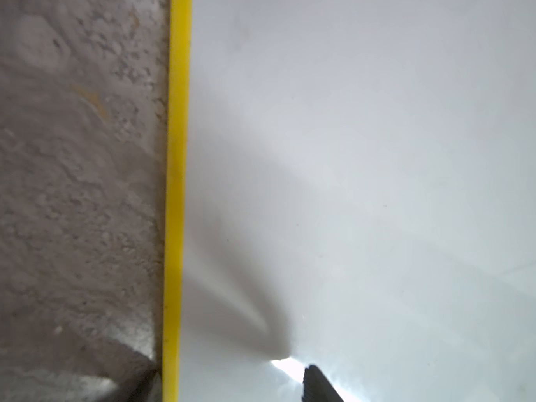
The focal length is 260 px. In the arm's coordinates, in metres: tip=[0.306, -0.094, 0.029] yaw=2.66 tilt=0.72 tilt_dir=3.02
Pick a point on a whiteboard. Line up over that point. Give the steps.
Whiteboard: at (399, 148)
Where the gripper would land: (214, 359)
Gap right in the picture ≈ 0.062 m
Gap up in the picture ≈ 0.075 m
Picture right, in the arm's axes = (cos(yaw), sin(yaw)) = (cos(2.66), sin(2.66)) = (-0.886, 0.463)
Picture up, in the arm's axes = (-sin(yaw), cos(yaw)) = (-0.463, -0.886)
Move = gap right · picture right + gap up · picture up = 0.062 · (-0.886, 0.463) + 0.075 · (-0.463, -0.886) = (-0.090, -0.038) m
Target = tip + move = (0.306, -0.094) + (-0.090, -0.038) = (0.216, -0.132) m
Length of the move = √((-0.090)² + (-0.038)²) = 0.098 m
Lined up already (within 0.02 m)? 0.098 ≥ 0.02, so no
